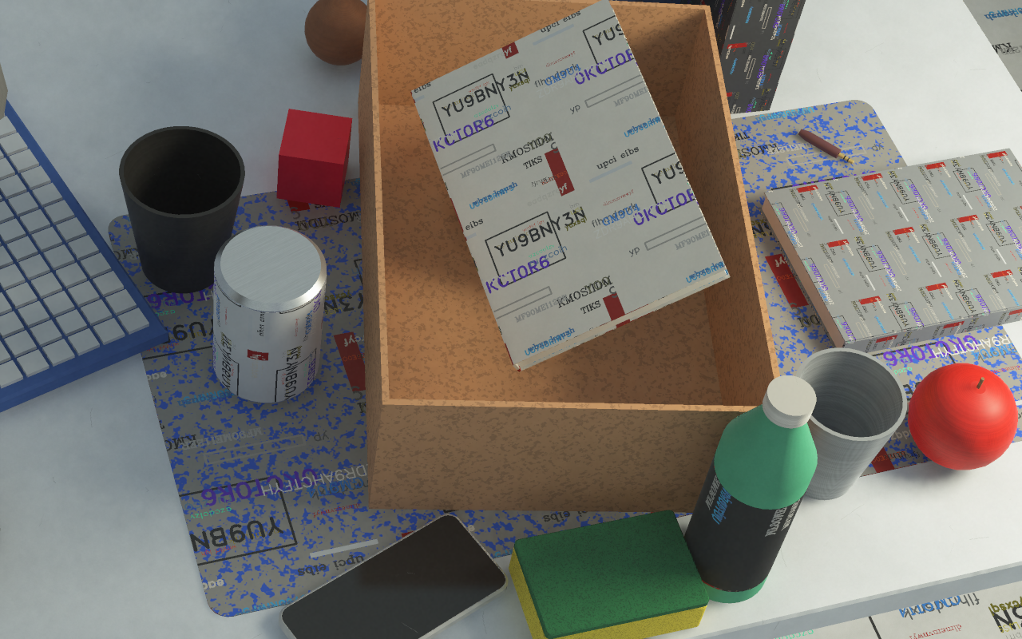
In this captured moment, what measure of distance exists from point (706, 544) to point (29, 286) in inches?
19.90

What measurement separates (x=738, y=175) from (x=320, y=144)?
0.310 m

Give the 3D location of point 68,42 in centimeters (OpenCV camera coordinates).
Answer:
(-35.1, -21.9, 153.1)

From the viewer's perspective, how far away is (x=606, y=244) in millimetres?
1288

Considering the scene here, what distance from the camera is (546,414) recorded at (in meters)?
1.225

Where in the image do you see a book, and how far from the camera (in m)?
[567, 186], 1.311 m

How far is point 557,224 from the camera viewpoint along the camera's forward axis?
1304 mm

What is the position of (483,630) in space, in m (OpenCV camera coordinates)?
(-0.018, 0.201, 1.252)

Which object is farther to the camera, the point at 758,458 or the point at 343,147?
the point at 343,147

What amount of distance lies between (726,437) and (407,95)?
0.462m

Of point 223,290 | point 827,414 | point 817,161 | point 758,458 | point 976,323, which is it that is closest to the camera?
point 758,458

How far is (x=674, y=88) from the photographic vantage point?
5.038ft

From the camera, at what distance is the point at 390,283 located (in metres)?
1.416

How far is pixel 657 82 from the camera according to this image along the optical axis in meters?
1.529

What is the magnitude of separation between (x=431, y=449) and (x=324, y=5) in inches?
17.24

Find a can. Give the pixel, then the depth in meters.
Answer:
(267, 313), 1.256 meters

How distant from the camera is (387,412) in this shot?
1211 mm

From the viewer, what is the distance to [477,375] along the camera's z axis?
4.508 ft

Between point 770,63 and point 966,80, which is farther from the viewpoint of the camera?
point 966,80
